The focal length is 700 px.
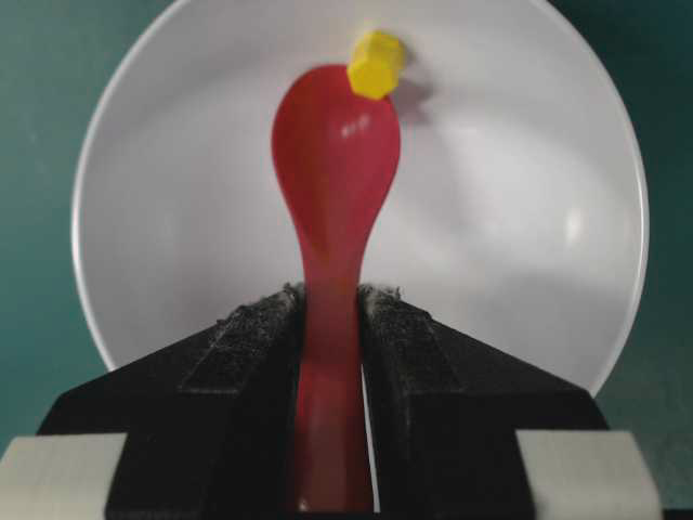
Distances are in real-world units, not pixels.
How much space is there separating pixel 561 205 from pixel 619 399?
90 mm

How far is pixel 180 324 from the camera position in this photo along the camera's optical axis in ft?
0.784

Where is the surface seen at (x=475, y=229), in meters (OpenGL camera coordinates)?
(0.046, 0.014, -0.240)

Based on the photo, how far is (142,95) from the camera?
22.1cm

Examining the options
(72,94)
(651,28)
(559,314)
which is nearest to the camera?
(559,314)

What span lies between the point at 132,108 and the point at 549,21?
5.00 inches

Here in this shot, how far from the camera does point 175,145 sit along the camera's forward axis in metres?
0.240

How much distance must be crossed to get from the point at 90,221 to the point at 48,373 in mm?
122

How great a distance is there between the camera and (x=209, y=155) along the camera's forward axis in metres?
0.248

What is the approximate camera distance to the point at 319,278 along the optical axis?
0.167 meters

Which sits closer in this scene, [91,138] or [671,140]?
[91,138]

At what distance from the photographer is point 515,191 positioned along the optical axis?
23.3 cm

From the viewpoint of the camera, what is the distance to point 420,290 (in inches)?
9.69

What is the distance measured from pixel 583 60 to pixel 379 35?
0.203ft

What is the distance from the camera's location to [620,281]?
0.644 feet

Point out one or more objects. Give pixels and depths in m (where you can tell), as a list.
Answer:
- spoon (337, 152)
- yellow hexagonal prism block (376, 64)
- bowl (520, 217): 0.230 m

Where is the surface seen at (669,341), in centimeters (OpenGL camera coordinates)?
(12.0, -2.6, -25.8)

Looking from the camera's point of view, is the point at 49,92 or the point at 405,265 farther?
the point at 49,92
